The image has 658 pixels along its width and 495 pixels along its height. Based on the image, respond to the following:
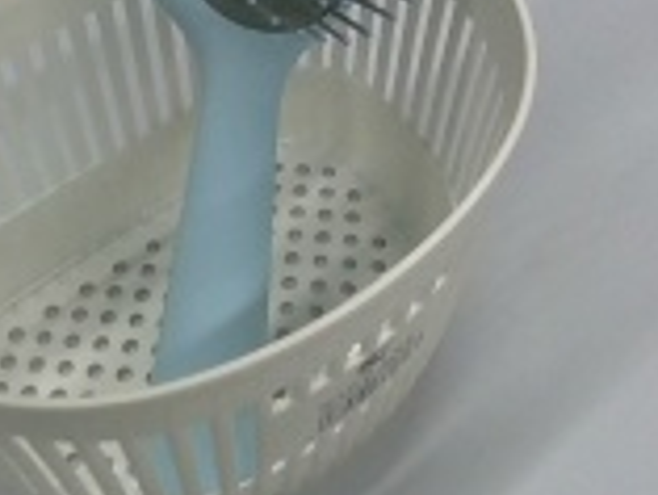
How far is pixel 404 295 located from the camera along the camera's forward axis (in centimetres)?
17.0

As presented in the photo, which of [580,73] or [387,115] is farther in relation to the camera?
[580,73]

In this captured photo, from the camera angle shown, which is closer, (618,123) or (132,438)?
(132,438)

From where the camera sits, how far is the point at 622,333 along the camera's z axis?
0.922 feet

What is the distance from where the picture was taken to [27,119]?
229mm

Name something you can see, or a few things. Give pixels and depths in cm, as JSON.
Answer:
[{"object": "hairbrush", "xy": [232, 165], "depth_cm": 20.3}, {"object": "basket", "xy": [44, 81], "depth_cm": 22.5}]

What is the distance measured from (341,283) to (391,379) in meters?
0.06

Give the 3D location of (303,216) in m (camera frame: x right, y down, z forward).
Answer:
(-0.008, -0.010, 0.282)

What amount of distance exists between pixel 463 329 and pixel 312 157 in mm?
70

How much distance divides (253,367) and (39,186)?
0.12 metres

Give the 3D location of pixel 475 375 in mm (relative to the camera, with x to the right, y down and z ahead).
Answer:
(41, 36, 270)

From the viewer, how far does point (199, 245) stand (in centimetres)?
20.5

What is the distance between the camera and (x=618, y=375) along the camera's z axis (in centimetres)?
27.3

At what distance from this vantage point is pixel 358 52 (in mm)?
264

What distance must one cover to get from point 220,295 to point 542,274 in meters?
0.12

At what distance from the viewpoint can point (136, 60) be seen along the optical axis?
245 mm

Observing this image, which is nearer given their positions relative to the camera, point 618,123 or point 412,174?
point 412,174

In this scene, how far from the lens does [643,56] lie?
33.5 cm
